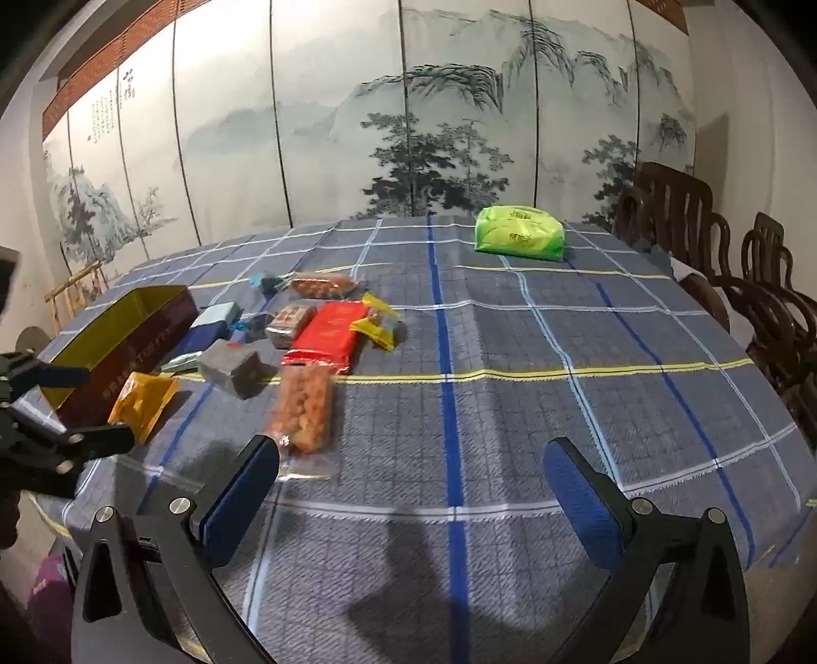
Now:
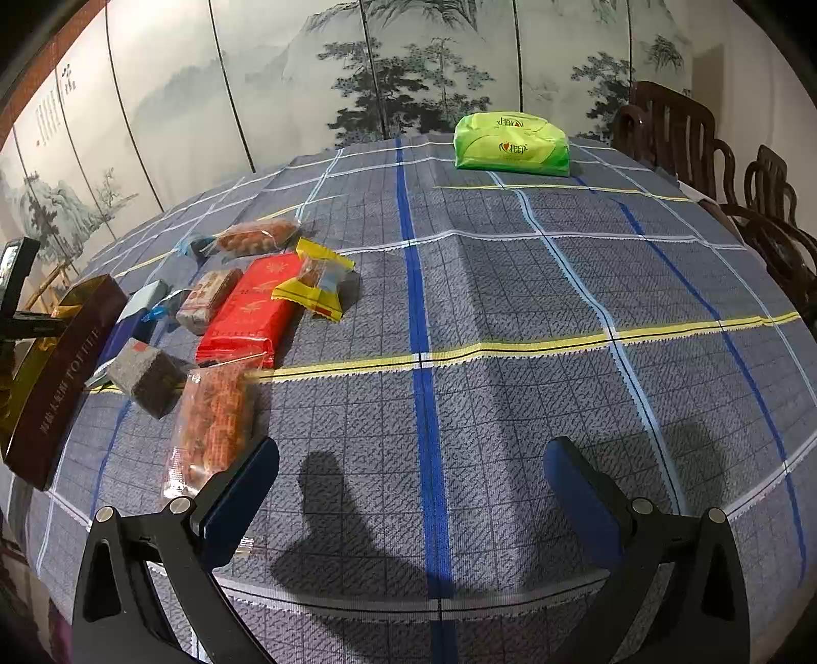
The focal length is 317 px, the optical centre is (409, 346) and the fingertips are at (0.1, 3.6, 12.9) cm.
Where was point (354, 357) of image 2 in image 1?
[403, 373]
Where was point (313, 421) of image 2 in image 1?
[376, 406]
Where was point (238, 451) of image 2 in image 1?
[325, 418]
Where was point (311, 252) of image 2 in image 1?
[375, 303]
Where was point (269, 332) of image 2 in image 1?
[345, 351]
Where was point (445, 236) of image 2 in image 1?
[464, 304]
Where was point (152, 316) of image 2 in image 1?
[236, 327]
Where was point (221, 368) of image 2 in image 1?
[311, 368]
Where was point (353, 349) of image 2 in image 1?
[403, 368]
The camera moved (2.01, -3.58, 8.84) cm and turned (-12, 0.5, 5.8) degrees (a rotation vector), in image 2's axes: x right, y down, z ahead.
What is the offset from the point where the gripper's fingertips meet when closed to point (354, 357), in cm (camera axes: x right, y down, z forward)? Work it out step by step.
Same point in image 1: (403, 373)
Lens distortion: small
Corrected for the turn = (403, 373) rotated by (12, -0.5, -5.8) degrees = (400, 307)
Shift in y = 307 - 357 = -50 px
Pixels from centre = 307 - 346 = -39 px
Depth = (focal length × move down - pixels from centre × move ahead) / shift = (317 × (-3.58) - (-39) × 8.84) / (-50) = (-1134.86 - (-344.76)) / (-50) = -790.1 / (-50) = 15.8 cm
Right of the camera = (x - centre x) × depth / focal length = (354 - 409) × 15.8 / 317 = -2.7 cm
Down from the camera = (y - centre y) × depth / focal length = (357 - 346) × 15.8 / 317 = 0.5 cm
Offset = (right, down, depth) - fingertips = (-2.7, 0.5, 15.8) - (0.1, 3.6, 12.9) = (-2.8, -3.1, 2.9) cm
Between the fingers? no
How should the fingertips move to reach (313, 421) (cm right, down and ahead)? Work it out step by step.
Same point in image 1: (376, 406)
Lens distortion: small
Corrected for the turn = (376, 406) rotated by (12, -0.5, -5.8) degrees = (377, 342)
Shift in y = 342 - 421 = -79 px
Pixels from centre = 342 - 346 = -4 px
Depth = (focal length × move down - pixels from centre × move ahead) / shift = (317 × (-3.58) - (-4) × 8.84) / (-79) = (-1134.86 - (-35.36)) / (-79) = -1099.5 / (-79) = 13.9 cm
Right of the camera ≈ -4.4 cm
Down from the camera ≈ 3.4 cm
Offset = (right, down, depth) - fingertips = (-4.4, 3.4, 13.9) - (0.1, 3.6, 12.9) = (-4.5, -0.2, 1.0) cm
Between the fingers? maybe
